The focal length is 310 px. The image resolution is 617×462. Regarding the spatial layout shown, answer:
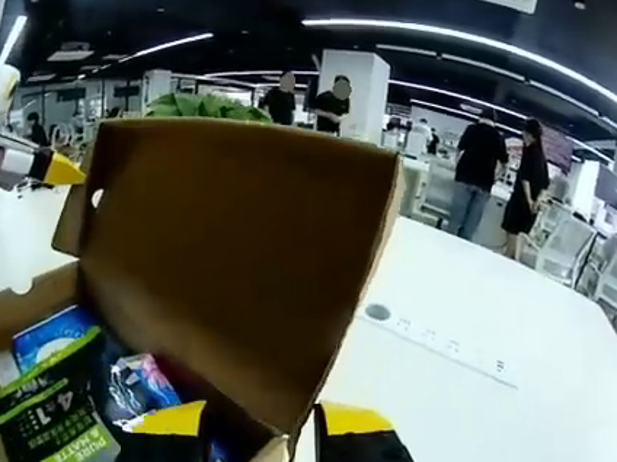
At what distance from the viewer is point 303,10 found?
3.50 metres

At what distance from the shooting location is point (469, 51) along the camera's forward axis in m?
3.70

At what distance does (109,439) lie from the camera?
0.12 meters

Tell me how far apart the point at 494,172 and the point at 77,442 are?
110.52 inches

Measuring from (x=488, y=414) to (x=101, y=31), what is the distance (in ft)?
19.92

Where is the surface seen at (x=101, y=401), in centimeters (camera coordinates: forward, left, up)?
(14.1, 13.2, -10.9)

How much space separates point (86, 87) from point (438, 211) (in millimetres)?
6713

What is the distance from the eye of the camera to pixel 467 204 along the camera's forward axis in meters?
2.44

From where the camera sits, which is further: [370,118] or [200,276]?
[370,118]

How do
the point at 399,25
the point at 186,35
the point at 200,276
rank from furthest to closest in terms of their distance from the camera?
the point at 186,35, the point at 399,25, the point at 200,276

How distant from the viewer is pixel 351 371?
32.0cm

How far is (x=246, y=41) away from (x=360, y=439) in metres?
6.03

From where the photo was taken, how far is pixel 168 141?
0.697 ft

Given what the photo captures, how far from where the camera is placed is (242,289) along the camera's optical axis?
0.567 ft

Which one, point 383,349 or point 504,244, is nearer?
point 383,349

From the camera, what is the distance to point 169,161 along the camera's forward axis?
0.21 meters

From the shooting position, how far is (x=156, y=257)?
0.686ft

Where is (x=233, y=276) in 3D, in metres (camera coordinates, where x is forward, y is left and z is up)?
(0.176, 0.044, -0.027)

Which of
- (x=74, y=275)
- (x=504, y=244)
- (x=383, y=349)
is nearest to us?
(x=74, y=275)

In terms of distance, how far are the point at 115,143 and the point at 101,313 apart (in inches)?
6.92

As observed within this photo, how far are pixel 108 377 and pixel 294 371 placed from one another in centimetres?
13.3

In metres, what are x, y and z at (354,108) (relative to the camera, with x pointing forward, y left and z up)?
(5.206, -0.875, 2.223)

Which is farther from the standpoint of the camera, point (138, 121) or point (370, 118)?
point (370, 118)
